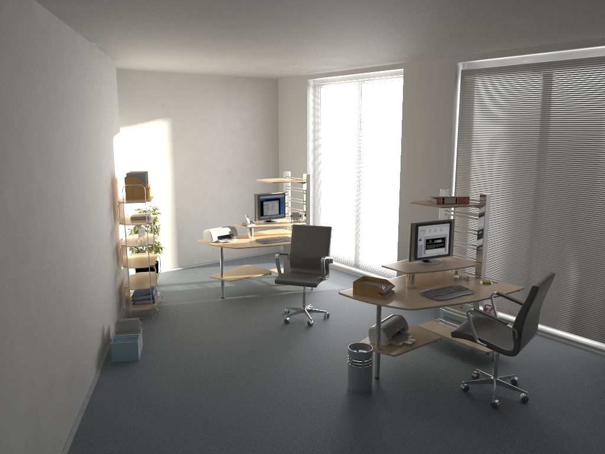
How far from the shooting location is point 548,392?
4.42m

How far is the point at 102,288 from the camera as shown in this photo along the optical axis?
5.15 meters

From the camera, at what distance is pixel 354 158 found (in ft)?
25.8

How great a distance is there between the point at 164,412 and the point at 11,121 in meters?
2.44

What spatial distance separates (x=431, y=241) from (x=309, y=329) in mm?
1697

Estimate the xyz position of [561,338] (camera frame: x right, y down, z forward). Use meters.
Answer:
(2.70, 1.16, 5.46)

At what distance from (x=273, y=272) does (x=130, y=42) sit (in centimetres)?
407

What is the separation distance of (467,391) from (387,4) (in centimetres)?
313

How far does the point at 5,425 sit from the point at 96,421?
1465 millimetres

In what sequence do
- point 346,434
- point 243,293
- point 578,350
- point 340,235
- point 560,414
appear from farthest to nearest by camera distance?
point 340,235
point 243,293
point 578,350
point 560,414
point 346,434

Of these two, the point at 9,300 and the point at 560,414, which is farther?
the point at 560,414

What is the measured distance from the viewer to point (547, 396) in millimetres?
4339

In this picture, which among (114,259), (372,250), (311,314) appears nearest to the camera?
(114,259)

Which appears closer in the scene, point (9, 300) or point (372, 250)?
point (9, 300)

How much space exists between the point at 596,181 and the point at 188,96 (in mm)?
5619

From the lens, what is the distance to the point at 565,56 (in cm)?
524

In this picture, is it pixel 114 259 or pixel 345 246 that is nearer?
pixel 114 259

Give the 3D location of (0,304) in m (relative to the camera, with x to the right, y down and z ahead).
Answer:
(-1.51, 0.39, 2.62)

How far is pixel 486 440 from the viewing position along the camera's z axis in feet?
12.3

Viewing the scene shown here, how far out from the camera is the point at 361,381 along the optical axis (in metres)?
4.37

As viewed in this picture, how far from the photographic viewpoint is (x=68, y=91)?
4098 mm

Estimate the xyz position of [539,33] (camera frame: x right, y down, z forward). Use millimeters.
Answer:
(2054, -1675, 4536)

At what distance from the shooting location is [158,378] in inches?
184
